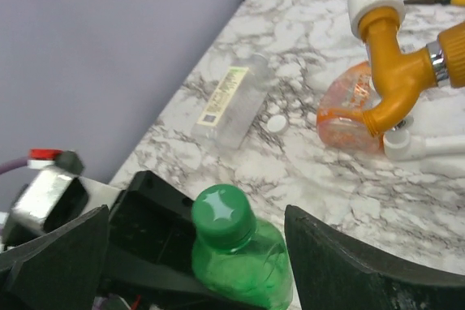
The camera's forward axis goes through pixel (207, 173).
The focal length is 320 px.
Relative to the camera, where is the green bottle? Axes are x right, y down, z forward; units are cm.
[3.0, 5.5, 18.9]

